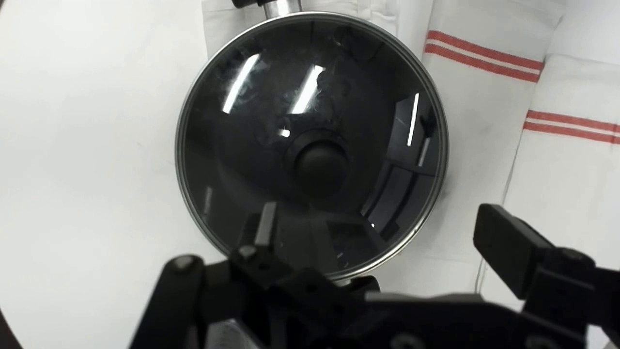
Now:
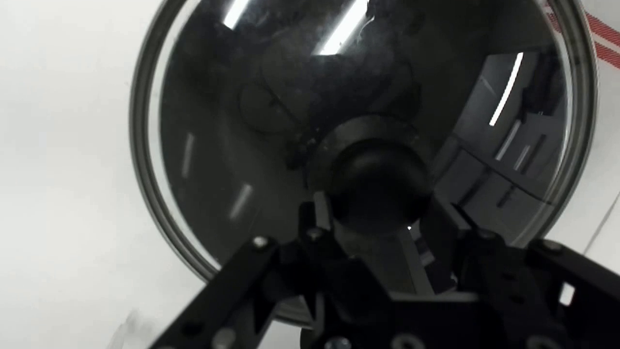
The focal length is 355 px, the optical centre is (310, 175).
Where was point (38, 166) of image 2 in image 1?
[80, 221]
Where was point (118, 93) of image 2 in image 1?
[135, 155]
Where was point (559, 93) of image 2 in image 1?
[434, 109]
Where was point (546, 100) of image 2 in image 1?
[428, 114]
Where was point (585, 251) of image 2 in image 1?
[505, 208]
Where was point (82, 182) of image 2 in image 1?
[116, 228]
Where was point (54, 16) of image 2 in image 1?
[80, 108]
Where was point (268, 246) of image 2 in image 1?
on the gripper
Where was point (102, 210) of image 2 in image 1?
[135, 246]
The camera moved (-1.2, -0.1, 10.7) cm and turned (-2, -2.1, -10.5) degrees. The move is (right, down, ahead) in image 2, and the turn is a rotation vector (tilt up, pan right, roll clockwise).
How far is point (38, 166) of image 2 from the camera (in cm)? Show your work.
In image 1: (80, 221)
Lens distortion: small
With the camera's turn undone = (80, 221) rotated by (2, 2.1, 10.5) degrees = (95, 167)
Shift in x = 95 − 38 = 57 px
Pixels from centre = 95 − 310 = -215 px
Depth = (focal length × move right − pixels from centre × move ahead) ÷ shift = (355 × (-1.2) − (-215) × 10.7) ÷ 57 = (-426 − (-2300.5)) ÷ 57 = 1874.5 ÷ 57 = 32.9 cm
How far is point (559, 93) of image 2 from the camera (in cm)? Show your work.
In image 1: (434, 109)
Lens distortion: small
With the camera's turn undone = (434, 109) rotated by (2, 2.1, 10.5) degrees = (461, 121)
Shift in x = 461 − 559 = -98 px
Pixels from centre = 461 − 310 = 151 px
Depth = (focal length × move right − pixels from centre × move ahead) ÷ shift = (355 × (-1.2) − 151 × 10.7) ÷ (-98) = (-426 − 1615.7) ÷ (-98) = -2041.7 ÷ (-98) = 20.8 cm
